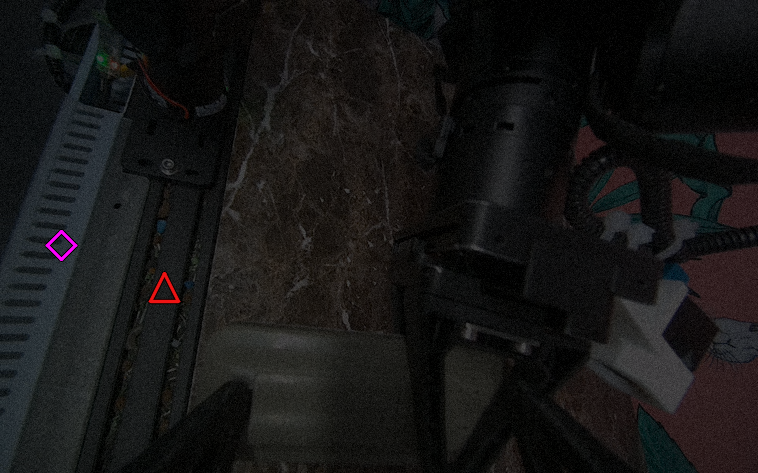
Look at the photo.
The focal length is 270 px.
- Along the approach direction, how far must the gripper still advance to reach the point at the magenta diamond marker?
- 0.126m
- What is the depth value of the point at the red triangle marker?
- 0.231m
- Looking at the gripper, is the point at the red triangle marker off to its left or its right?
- Left
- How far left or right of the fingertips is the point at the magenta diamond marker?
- 0.242m to the left
